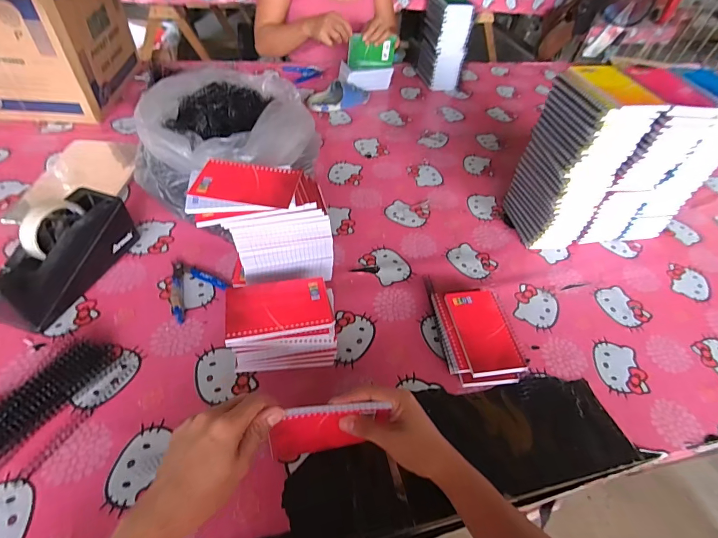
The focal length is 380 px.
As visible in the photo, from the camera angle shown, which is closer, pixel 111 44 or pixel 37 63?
pixel 37 63

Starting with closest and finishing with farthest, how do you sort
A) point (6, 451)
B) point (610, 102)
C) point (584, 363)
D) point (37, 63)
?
point (6, 451), point (610, 102), point (584, 363), point (37, 63)

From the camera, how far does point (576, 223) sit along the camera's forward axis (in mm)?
693

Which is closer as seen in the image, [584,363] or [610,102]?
[610,102]

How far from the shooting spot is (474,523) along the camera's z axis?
40.1cm

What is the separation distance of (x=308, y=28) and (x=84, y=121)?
61.3cm

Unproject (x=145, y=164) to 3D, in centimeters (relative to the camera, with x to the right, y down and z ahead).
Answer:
(-35.5, -17.6, 63.2)

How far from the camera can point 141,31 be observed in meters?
1.909

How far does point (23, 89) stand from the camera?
0.813m

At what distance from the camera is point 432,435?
42.0 centimetres

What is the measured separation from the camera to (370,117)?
0.996 meters

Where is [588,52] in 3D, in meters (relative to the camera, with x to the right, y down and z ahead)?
(1.288, -1.222, 2.045)

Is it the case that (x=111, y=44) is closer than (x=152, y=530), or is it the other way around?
(x=152, y=530)

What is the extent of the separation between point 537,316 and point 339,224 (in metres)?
0.382

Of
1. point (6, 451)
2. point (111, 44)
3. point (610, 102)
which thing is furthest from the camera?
point (111, 44)

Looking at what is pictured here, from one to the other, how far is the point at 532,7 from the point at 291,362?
2.643 metres

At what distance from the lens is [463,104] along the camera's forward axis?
43.57 inches

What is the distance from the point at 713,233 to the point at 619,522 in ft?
3.342

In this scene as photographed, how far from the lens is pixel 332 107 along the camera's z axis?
3.238ft

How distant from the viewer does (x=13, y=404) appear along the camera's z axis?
459 millimetres

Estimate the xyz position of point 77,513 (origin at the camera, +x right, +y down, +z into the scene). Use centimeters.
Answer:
(-29.0, 25.2, 41.0)

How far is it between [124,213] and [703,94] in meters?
0.915

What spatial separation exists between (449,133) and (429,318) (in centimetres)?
58.9
